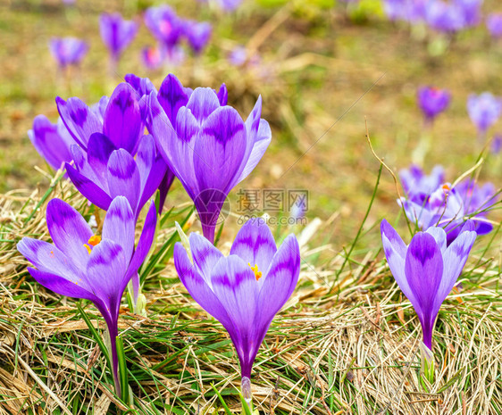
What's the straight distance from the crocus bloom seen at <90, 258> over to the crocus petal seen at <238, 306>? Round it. 6 cm
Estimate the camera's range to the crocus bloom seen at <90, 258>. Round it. 34 cm
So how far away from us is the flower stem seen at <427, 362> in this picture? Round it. 40 cm
